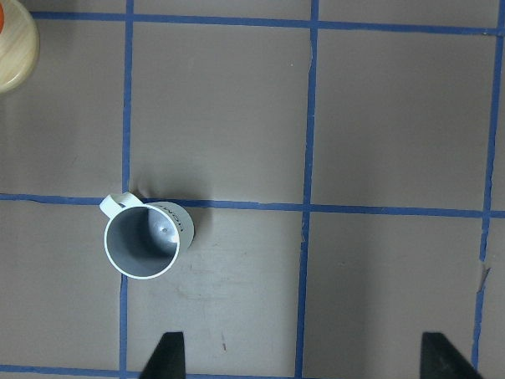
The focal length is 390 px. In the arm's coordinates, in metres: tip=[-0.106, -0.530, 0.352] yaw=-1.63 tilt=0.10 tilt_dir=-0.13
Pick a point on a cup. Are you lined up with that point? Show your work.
Cup: pixel (145, 234)
Going straight down, the gripper lands at: (279, 240)
Offset right in the image ≈ -0.181 m
Offset up in the image ≈ 0.011 m
Image right, in the arm's axes = (cos(yaw), sin(yaw)) = (cos(-1.63), sin(-1.63)) = (-0.059, -0.998)
Image up, in the arm's axes = (-sin(yaw), cos(yaw)) = (0.998, -0.059)
Move = offset right · image right + offset up · image up = -0.181 · (-0.059, -0.998) + 0.011 · (0.998, -0.059) = (0.022, 0.180) m
Goal = tip + move = (-0.106, -0.530) + (0.022, 0.180) = (-0.084, -0.350) m
Length of the move = √(0.022² + 0.180²) = 0.181 m
Lined up (within 0.02 m)? 0.181 ≥ 0.02, so no
